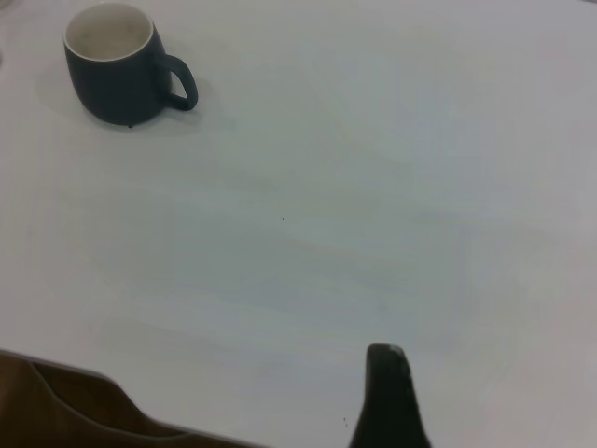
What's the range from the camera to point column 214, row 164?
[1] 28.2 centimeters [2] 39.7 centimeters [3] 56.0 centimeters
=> 3
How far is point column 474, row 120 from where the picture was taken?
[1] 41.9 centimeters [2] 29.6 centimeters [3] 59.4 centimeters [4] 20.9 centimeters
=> 3
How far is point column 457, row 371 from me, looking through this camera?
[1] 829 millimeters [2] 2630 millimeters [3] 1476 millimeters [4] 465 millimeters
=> 4
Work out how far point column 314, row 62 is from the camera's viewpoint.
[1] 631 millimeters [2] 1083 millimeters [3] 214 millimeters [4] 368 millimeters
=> 1
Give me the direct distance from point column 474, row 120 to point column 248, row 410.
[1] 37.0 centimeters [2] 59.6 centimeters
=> 1
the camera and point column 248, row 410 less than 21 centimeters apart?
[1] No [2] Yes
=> 1
